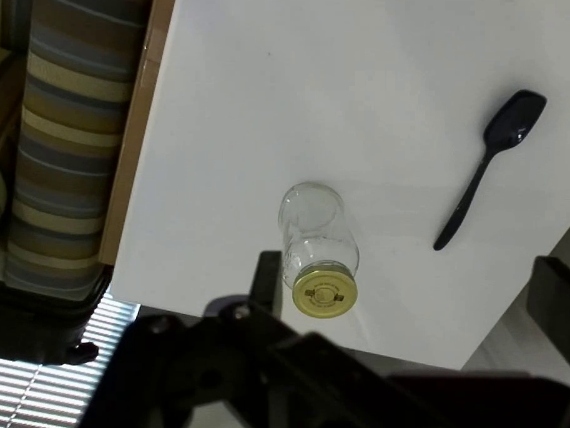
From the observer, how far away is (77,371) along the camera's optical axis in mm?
1061

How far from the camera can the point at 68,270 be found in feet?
2.303

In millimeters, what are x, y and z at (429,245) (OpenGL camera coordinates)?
(210, -46, -648)

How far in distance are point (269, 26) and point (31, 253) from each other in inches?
18.43

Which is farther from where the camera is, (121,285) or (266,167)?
(121,285)

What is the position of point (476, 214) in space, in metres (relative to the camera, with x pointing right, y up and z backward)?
(0.270, -0.001, -0.624)

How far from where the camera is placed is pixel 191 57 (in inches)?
20.28

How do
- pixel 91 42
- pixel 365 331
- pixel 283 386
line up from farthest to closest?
1. pixel 365 331
2. pixel 91 42
3. pixel 283 386

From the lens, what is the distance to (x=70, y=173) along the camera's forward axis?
0.627 metres

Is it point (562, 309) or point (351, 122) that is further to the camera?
point (351, 122)

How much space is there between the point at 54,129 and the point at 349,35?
38.1 cm

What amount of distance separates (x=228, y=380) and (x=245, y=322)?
0.67 inches

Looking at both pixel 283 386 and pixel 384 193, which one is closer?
pixel 283 386

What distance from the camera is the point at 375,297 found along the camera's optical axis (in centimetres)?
69.3

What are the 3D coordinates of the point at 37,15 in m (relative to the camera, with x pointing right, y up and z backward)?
(-0.277, 0.223, -0.547)

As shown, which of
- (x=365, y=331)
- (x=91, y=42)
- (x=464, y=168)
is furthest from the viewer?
(x=365, y=331)

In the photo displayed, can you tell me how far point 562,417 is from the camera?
0.079 m

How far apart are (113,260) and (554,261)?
620 mm

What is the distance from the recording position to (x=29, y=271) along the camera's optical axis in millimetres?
704

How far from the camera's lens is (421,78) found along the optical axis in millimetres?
529

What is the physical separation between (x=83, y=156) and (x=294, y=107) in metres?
0.284

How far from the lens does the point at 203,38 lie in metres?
0.505

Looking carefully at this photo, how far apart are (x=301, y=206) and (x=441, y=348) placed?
41.0 centimetres
